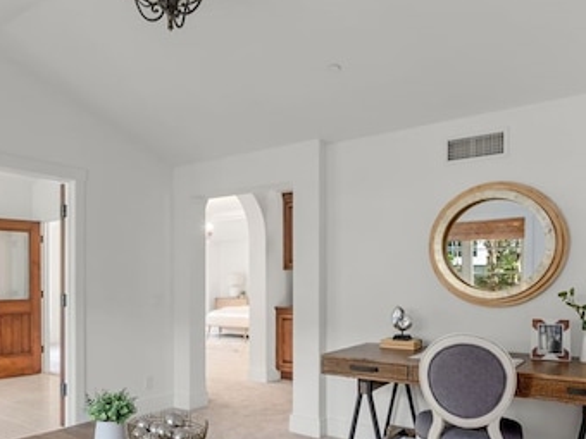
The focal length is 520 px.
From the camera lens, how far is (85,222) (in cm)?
419

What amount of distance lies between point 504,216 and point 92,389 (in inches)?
133

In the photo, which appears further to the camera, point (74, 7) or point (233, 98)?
point (233, 98)

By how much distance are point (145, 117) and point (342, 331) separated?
239 centimetres

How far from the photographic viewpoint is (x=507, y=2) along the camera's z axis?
2932 millimetres

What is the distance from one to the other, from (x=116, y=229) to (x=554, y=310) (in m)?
3.35

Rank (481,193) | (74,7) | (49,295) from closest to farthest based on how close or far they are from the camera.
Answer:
(74,7) → (481,193) → (49,295)

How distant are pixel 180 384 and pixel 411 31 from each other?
3.61 m

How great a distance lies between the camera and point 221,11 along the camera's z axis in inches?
124

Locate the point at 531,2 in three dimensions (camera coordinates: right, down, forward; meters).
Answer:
(1.14, -1.05, 2.92)

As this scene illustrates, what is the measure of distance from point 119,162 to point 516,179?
3.11m

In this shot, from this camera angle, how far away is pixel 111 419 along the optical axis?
83.8 inches

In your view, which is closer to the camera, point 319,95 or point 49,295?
point 319,95

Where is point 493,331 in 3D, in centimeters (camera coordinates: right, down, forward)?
(131, 76, 368)

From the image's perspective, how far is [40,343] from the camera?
20.7 feet

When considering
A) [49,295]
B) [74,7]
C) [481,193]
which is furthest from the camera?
[49,295]

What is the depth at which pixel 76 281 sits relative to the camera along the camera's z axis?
13.3 feet

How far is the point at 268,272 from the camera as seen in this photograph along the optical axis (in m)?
6.41

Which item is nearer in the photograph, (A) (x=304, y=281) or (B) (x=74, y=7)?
(B) (x=74, y=7)

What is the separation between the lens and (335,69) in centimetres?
357

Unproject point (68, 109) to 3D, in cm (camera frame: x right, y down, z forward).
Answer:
(-185, -90, 419)

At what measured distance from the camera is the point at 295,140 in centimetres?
440

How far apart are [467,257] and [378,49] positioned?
1.52 m
